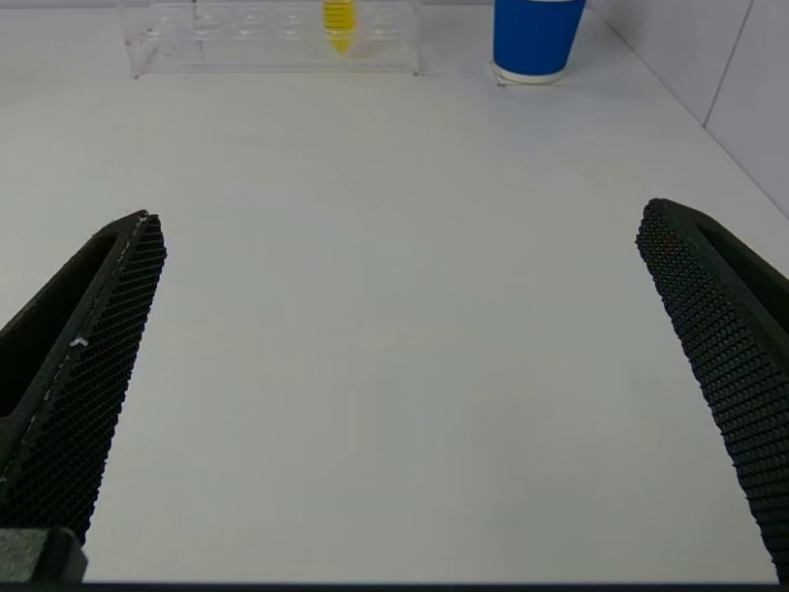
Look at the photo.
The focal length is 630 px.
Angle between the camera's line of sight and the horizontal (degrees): 43
